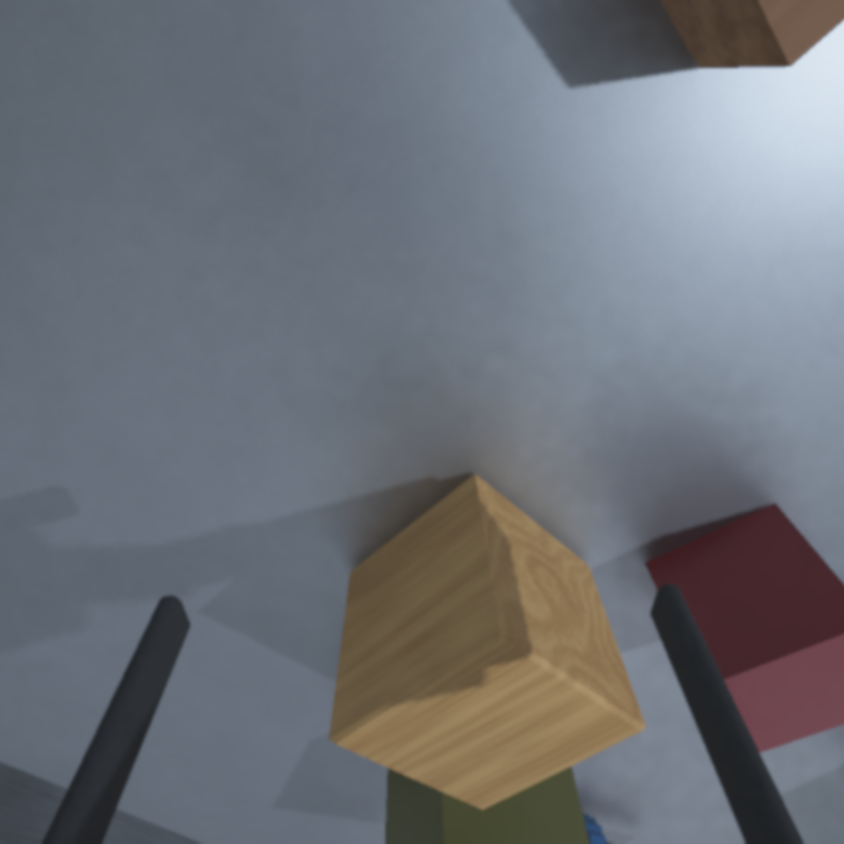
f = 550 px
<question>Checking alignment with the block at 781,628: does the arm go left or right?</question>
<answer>right</answer>
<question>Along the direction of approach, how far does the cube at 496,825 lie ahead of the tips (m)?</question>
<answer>0.008 metres</answer>
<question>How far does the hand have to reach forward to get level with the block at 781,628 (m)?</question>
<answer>0.015 metres</answer>
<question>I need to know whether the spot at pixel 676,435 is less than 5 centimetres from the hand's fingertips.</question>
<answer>no</answer>
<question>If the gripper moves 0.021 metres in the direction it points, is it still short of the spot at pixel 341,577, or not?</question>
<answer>yes</answer>
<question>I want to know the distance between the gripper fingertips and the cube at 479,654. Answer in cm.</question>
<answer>1.6 centimetres</answer>
